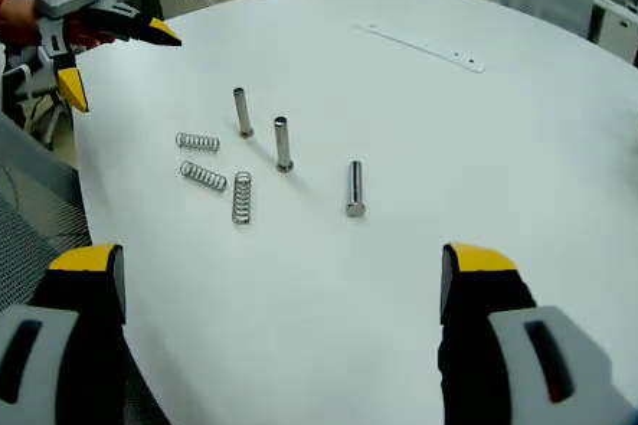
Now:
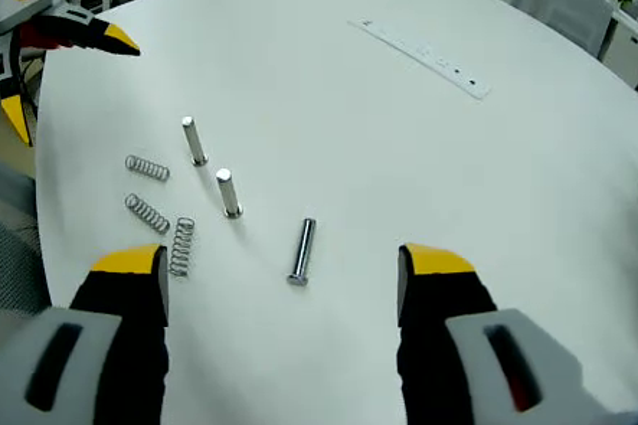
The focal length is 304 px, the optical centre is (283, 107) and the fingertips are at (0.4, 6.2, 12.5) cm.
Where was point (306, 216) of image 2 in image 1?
[353, 160]
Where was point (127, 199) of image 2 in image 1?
[182, 167]
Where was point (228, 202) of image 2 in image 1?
[282, 156]
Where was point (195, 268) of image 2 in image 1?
[255, 215]
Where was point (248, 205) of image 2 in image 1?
[297, 160]
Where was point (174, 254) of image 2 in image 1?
[237, 207]
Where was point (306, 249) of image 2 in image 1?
[357, 184]
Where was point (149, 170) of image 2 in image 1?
[199, 143]
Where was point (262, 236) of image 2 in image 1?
[315, 182]
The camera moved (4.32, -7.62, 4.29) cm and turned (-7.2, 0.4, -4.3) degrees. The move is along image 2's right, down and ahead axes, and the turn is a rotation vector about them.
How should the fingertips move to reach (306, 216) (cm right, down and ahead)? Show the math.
Match in image 1: (353, 160)
Lens distortion: small
Corrected for the turn = (353, 160) rotated by (7.2, -0.4, 4.3) degrees = (347, 126)
Parallax in y = 126 - 216 = -90 px
Pixels from centre = 126 - 107 = 19 px
Depth = (focal length × move down - pixels from centre × move ahead) / parallax = (304 × (-7.62) - 19 × 4.29) / (-90) = (-2316.48 - 81.51) / (-90) = -2397.99 / (-90) = 26.6 cm
Right of the camera ≈ 2.1 cm
Down from the camera ≈ 10.0 cm
From the fingertips = (right, down, depth) - fingertips = (2.1, 10.0, 26.6) - (0.4, 6.2, 12.5) = (1.7, 3.8, 14.1) cm
Between the fingers? no
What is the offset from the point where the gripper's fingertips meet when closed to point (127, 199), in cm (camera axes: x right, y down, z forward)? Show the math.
Match in image 1: (182, 167)
Lens distortion: too large to triangulate
Depth ≈ 26.7 cm
Right of the camera ≈ -15.7 cm
Down from the camera ≈ 9.2 cm
From the fingertips = (right, down, depth) - fingertips = (-15.7, 9.2, 26.7) - (0.4, 6.2, 12.5) = (-16.1, 3.0, 14.2) cm
Between the fingers? no
